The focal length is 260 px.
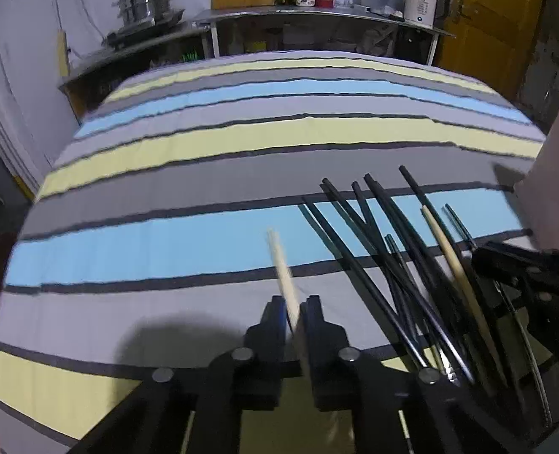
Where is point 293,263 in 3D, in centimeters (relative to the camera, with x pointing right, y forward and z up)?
(0.8, 14.1, -2.0)

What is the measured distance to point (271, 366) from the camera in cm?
7.5

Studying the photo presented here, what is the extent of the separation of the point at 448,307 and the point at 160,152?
246 mm

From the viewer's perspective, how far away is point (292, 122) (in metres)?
0.224

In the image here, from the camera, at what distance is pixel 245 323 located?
0.122 metres

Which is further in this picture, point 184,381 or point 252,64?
point 252,64

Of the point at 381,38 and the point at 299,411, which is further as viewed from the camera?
the point at 381,38

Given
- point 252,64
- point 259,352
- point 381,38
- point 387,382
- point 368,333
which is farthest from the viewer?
point 381,38

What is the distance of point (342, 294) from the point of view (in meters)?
0.130

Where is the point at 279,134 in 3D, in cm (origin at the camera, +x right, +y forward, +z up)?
(0.0, 21.3, 7.9)

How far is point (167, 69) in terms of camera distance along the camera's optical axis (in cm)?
36.5

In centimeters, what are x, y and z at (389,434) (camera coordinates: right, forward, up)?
(2.5, 4.2, -4.9)

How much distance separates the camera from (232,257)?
145 millimetres

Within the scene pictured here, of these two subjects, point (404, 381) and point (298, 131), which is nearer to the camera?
point (404, 381)

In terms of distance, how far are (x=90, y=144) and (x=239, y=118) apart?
0.185m

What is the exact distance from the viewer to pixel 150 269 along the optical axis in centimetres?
14.1

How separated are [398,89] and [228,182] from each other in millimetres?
263

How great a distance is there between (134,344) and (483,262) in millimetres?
206

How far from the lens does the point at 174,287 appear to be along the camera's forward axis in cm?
13.5

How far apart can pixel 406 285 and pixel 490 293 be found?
0.213ft

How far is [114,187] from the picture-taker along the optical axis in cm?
18.6

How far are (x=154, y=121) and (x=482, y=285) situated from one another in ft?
1.080

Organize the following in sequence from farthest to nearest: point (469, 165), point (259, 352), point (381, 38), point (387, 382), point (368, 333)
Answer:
1. point (381, 38)
2. point (469, 165)
3. point (368, 333)
4. point (259, 352)
5. point (387, 382)
